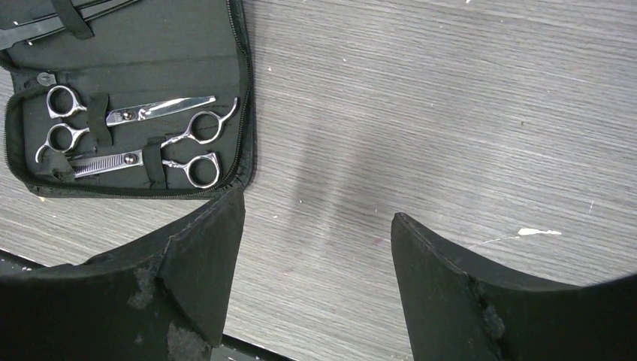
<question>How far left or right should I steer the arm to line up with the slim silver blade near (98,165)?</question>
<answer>The lateral shift required before the jaws line up with the slim silver blade near (98,165) is 18.3 centimetres left.</answer>
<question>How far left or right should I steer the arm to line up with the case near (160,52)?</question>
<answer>The lateral shift required before the jaws line up with the case near (160,52) is 12.4 centimetres left.</answer>
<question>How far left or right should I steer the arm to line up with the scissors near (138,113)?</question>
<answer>The lateral shift required before the jaws line up with the scissors near (138,113) is 14.5 centimetres left.</answer>
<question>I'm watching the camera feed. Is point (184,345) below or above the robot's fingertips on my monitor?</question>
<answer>In the image, point (184,345) is below the robot's fingertips.</answer>
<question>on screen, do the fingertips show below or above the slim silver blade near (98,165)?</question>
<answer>In the picture, the fingertips are below the slim silver blade near (98,165).</answer>
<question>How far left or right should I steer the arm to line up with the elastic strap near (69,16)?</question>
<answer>The lateral shift required before the jaws line up with the elastic strap near (69,16) is 18.5 centimetres left.</answer>
